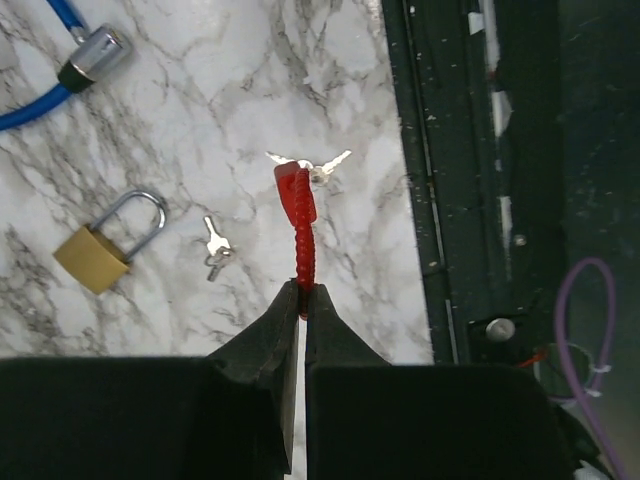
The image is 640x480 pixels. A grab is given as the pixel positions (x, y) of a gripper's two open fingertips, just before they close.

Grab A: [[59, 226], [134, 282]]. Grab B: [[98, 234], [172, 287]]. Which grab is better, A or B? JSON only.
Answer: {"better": "A", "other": "finger_hits_object"}

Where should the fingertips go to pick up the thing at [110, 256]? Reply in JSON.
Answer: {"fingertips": [[72, 220], [118, 291]]}

